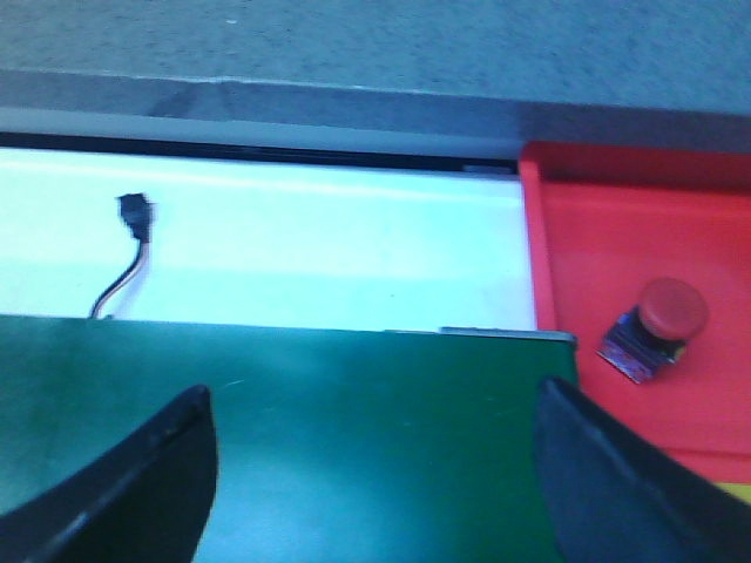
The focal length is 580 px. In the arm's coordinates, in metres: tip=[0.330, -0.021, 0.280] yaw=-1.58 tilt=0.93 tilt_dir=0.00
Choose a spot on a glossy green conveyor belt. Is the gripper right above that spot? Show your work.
Glossy green conveyor belt: at (373, 446)
Where the gripper would land: (393, 554)
Offset right in the picture ≈ -0.008 m
Offset up in the picture ≈ 0.050 m
Picture right, in the arm's axes = (cos(yaw), sin(yaw)) = (cos(-1.58), sin(-1.58)) = (-0.009, -1.000)
Picture up, in the arm's axes = (-sin(yaw), cos(yaw)) = (1.000, -0.009)
Move = offset right · picture right + offset up · picture up = -0.008 · (-0.009, -1.000) + 0.050 · (1.000, -0.009) = (0.050, 0.008) m
Target = tip + move = (0.330, -0.021) + (0.050, 0.008) = (0.380, -0.013) m
Distance to move = √(0.050² + 0.008²) = 0.051 m
Lined up (within 0.02 m)? 0.051 ≥ 0.02, so no
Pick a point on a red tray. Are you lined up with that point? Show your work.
Red tray: at (622, 217)
Where the gripper would land: (393, 554)
Offset right in the picture ≈ 0.186 m
Offset up in the picture ≈ 0.243 m
Picture right, in the arm's axes = (cos(yaw), sin(yaw)) = (cos(-1.58), sin(-1.58)) = (-0.009, -1.000)
Picture up, in the arm's axes = (-sin(yaw), cos(yaw)) = (1.000, -0.009)
Move = offset right · picture right + offset up · picture up = 0.186 · (-0.009, -1.000) + 0.243 · (1.000, -0.009) = (0.241, -0.188) m
Target = tip + move = (0.330, -0.021) + (0.241, -0.188) = (0.571, -0.209) m
Distance to move = √(0.241² + (-0.188)²) = 0.306 m
Lined up (within 0.02 m)? 0.306 ≥ 0.02, so no
